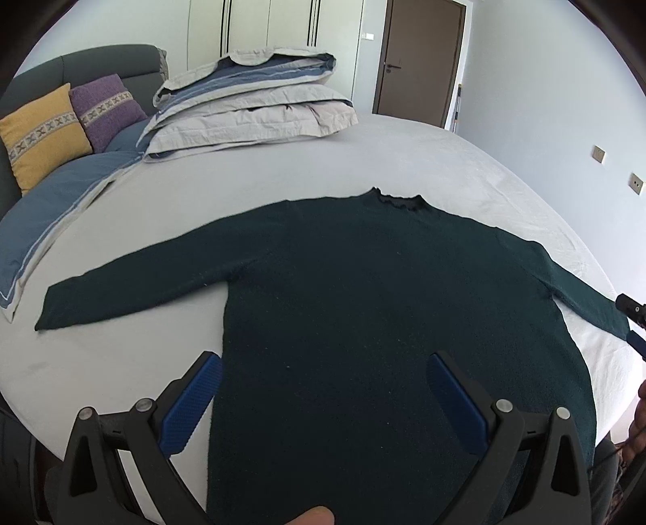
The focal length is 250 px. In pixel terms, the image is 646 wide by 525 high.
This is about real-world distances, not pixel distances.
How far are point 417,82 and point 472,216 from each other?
2710mm

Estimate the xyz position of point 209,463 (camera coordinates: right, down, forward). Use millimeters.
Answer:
(-84, 138, 129)

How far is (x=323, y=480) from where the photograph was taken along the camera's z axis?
130 millimetres

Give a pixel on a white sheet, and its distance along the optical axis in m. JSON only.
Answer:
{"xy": [404, 162], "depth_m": 0.621}

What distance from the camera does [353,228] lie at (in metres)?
0.35

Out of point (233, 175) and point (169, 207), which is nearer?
point (169, 207)

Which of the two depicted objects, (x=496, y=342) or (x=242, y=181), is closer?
(x=496, y=342)

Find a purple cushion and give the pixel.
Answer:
(105, 109)

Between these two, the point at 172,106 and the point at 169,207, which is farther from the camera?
the point at 172,106

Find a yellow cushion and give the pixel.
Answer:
(40, 133)

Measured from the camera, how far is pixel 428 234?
1.184 ft

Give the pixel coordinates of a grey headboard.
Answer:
(101, 61)

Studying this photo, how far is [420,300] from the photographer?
0.27 m

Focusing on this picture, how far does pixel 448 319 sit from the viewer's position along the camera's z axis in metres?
0.25

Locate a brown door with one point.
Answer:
(420, 61)

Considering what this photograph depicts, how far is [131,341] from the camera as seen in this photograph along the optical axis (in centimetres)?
21.0

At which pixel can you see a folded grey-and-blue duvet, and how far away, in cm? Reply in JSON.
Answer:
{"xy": [250, 105], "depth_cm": 61.3}

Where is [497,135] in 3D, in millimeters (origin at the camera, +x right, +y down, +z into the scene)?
(1558, -1274, 1524)

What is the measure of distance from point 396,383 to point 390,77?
9.909 ft

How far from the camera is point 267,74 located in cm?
58.6

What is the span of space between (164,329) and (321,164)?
0.49 meters

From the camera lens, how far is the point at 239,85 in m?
0.57

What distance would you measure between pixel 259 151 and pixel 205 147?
0.625 ft
